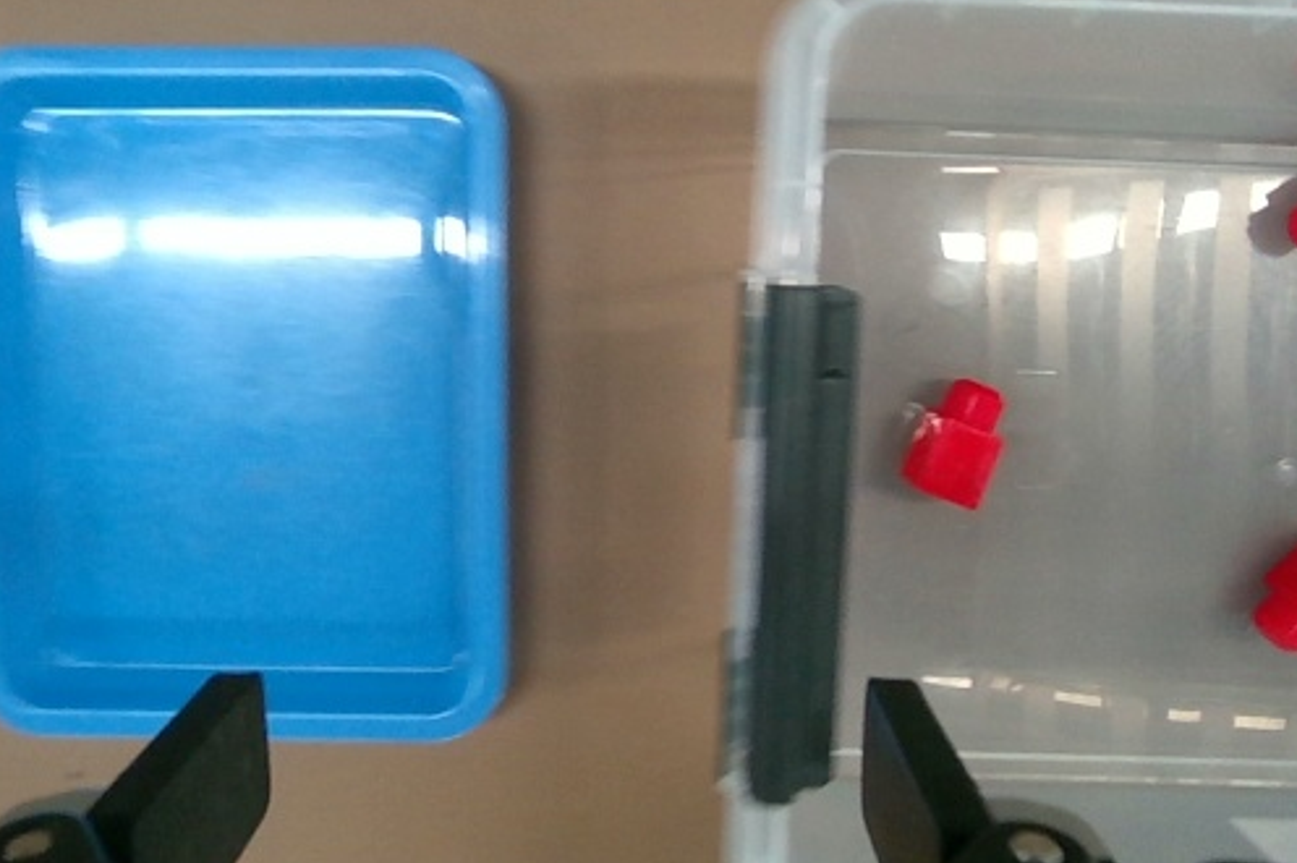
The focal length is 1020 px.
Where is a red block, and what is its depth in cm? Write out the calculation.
Position in the image: (953, 453)
Opposite edges: (936, 494), (982, 385)
Apparent size = sqrt((982 - 936)^2 + (494 - 385)^2) = 118 px
Real size: about 5.5 cm
Distance from the camera = focal length * real size / apparent size = 1020 * 5.5 / 118 = 47.5 cm
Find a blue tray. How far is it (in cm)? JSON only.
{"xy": [228, 257], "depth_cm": 50.1}
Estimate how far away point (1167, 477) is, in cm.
51.0
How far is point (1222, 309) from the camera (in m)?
0.503
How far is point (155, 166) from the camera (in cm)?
49.7
